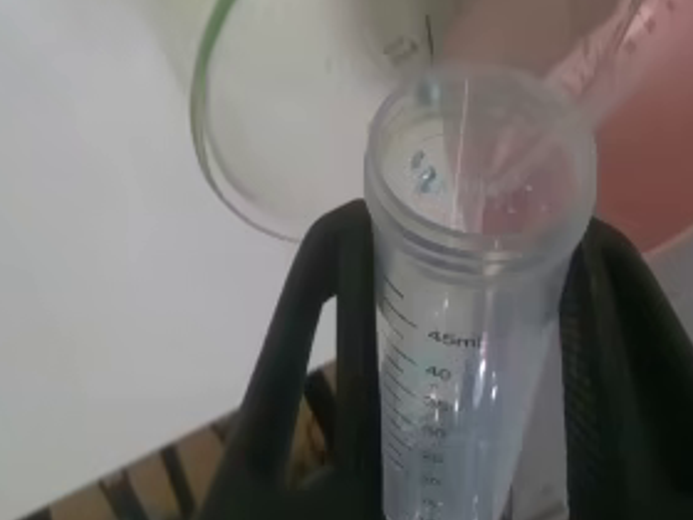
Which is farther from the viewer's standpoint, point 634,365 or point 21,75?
point 21,75

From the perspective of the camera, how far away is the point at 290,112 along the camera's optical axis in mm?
272

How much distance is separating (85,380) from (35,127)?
140 millimetres

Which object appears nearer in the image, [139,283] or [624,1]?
[624,1]

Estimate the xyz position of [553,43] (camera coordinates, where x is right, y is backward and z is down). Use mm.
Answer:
(52, -201, -55)

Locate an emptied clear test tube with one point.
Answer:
(464, 313)

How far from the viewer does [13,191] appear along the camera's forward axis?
0.25m

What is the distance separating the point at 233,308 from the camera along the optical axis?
34.8cm

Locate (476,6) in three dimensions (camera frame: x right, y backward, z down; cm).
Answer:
(3.8, -23.2, -7.4)

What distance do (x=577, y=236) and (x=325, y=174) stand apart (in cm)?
20.0

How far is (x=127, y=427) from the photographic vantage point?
15.19 inches

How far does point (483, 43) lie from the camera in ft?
0.72

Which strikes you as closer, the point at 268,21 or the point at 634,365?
the point at 634,365

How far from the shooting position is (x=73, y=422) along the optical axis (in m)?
0.36

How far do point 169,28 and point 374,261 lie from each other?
138 mm

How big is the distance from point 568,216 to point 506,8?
128 millimetres

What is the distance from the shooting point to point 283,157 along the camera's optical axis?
28.8cm

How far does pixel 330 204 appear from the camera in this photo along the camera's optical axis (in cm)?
31.9
